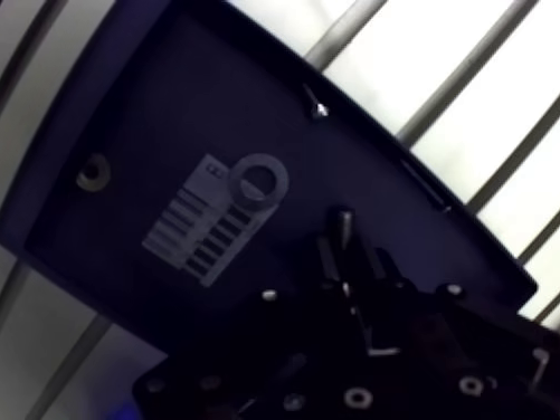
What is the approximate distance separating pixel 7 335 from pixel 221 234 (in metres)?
0.145

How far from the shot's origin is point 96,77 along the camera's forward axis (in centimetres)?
12.8

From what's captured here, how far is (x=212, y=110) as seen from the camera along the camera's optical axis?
0.518 ft

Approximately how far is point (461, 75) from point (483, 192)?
0.189ft

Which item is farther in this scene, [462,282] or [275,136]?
[462,282]

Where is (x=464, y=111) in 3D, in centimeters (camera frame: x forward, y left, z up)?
(17.1, -8.0, 4.3)

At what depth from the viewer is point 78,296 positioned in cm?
15.7

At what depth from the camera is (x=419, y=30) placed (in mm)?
157

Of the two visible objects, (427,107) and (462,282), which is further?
(462,282)

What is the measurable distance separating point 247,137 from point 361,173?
0.048 m

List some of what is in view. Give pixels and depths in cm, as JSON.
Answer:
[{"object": "bolt", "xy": [340, 229], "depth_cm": 17.3}, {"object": "tray", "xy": [121, 111], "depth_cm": 15.5}]

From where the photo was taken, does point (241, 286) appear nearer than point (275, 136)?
No

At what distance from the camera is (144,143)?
0.161 metres

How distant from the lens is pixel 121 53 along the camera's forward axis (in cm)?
12.6

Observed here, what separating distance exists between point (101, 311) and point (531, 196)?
20.6cm

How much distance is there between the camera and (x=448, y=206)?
0.573 ft

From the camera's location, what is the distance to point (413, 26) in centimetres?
15.6

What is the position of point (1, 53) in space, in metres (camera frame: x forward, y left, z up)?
(0.146, 0.118, 0.068)
